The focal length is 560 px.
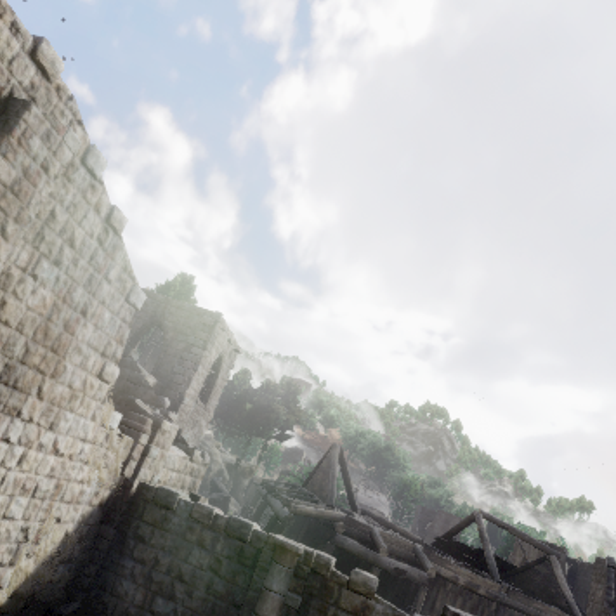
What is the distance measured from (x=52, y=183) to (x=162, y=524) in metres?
9.84

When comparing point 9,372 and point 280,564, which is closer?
point 9,372

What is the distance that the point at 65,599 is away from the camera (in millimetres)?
14287

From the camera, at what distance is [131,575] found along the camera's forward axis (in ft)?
48.3

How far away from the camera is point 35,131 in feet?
28.8

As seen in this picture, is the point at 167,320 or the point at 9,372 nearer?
the point at 9,372

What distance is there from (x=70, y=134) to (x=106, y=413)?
7.01 m

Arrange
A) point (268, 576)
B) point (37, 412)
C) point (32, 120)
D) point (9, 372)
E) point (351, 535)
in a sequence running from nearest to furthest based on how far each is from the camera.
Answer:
point (32, 120)
point (9, 372)
point (37, 412)
point (268, 576)
point (351, 535)

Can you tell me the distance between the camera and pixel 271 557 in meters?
14.2

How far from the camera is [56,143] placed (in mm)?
9271

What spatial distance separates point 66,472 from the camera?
12.8 metres

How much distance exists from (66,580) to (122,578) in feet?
4.59

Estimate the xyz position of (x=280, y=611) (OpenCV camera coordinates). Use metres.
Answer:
(-0.71, 7.34, 13.61)

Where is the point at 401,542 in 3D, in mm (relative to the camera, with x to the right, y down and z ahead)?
(4464, 11309, 27265)

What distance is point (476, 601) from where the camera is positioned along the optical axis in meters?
27.3

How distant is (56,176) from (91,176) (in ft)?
4.76

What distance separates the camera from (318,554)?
14.3m

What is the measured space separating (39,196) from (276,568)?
10199 millimetres

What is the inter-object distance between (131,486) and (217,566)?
10.6ft

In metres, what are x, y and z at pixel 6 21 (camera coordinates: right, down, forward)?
(-4.58, -4.33, 8.18)

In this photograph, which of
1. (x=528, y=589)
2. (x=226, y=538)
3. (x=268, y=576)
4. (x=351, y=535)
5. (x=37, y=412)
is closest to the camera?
(x=37, y=412)

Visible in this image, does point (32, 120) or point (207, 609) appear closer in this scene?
point (32, 120)

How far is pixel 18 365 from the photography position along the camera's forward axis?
34.2 feet
